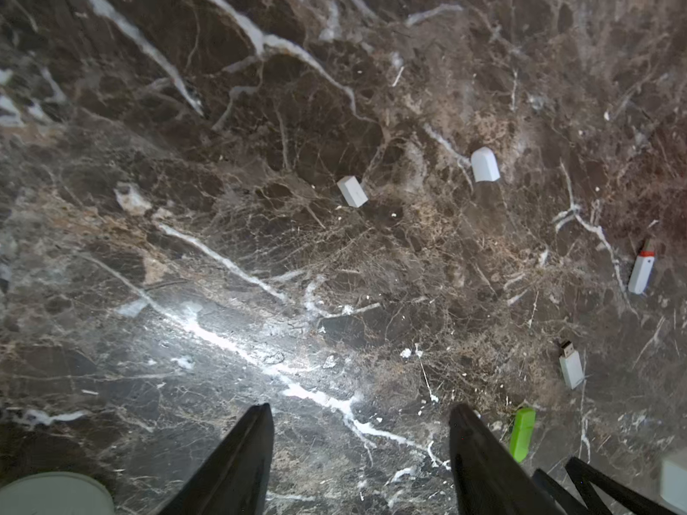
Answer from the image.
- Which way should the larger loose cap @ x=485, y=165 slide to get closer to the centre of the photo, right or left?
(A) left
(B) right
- A
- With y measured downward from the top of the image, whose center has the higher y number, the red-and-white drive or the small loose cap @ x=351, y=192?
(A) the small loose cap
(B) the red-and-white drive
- B
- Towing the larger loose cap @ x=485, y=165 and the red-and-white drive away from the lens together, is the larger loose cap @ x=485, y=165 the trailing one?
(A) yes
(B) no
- A
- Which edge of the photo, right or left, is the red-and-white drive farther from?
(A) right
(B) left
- B
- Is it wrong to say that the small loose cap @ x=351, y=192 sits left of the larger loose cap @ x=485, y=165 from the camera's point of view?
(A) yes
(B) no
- B
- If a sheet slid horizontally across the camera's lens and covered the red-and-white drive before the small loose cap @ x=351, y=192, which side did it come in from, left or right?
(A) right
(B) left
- A
